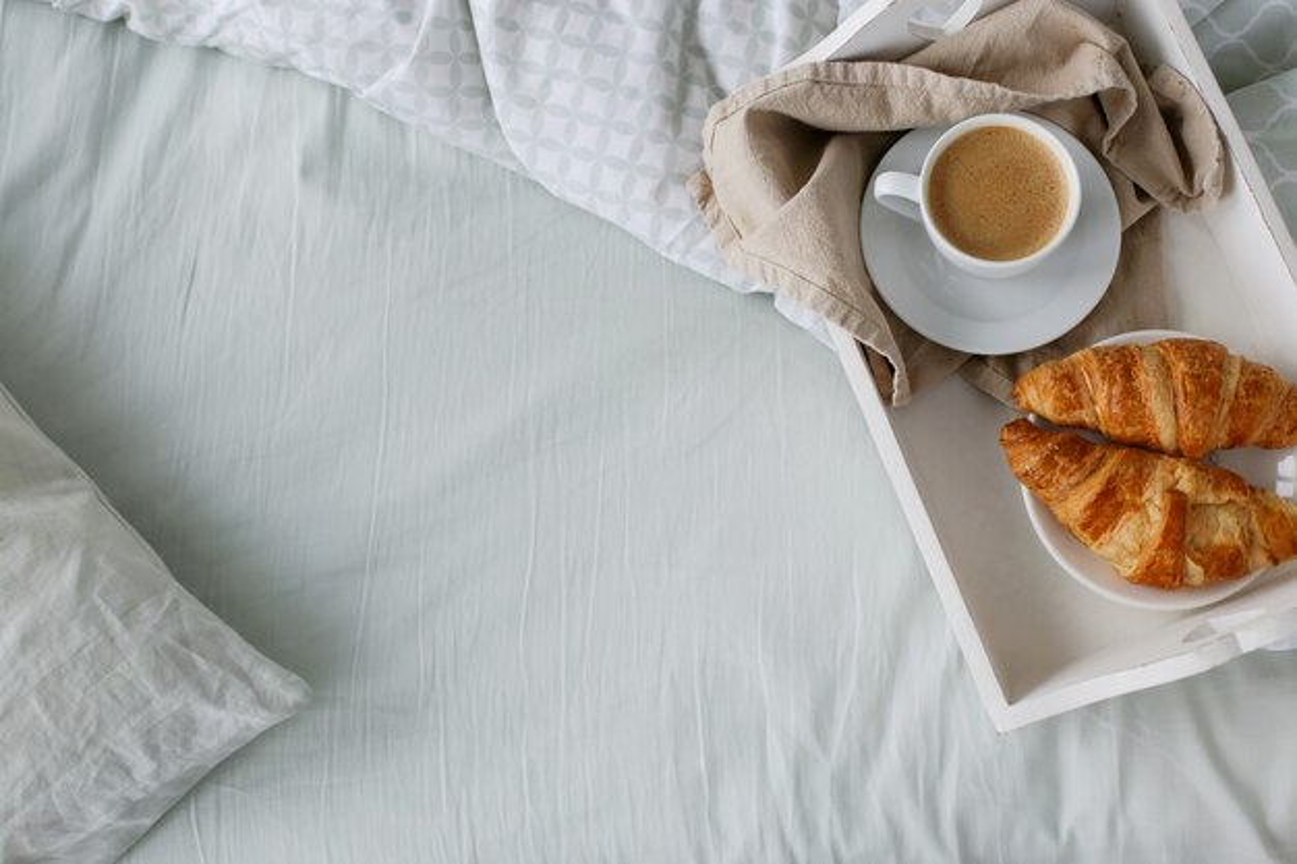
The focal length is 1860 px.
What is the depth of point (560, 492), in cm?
119.3
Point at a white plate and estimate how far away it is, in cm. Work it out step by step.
Position in the image: (1103, 570)
Opposite edges: (1078, 581), (1295, 448)
Size in pixels = sqrt((1295 - 1078)**2 + (581 - 448)**2) = 255 px
Actual size ~ 14.5 cm
Distance from the camera = focal length * actual size / size in pixels = 1860 * 14.5 / 255 = 105.8 cm
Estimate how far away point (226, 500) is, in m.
1.21
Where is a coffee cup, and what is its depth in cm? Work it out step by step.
Position in the image: (991, 195)
Opposite edges: (875, 197), (1080, 191)
Size in pixels = sqrt((1080 - 875)**2 + (197 - 191)**2) = 205 px
Actual size ~ 11.8 cm
Distance from the camera = focal length * actual size / size in pixels = 1860 * 11.8 / 205 = 107.1 cm
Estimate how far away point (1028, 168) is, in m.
1.08
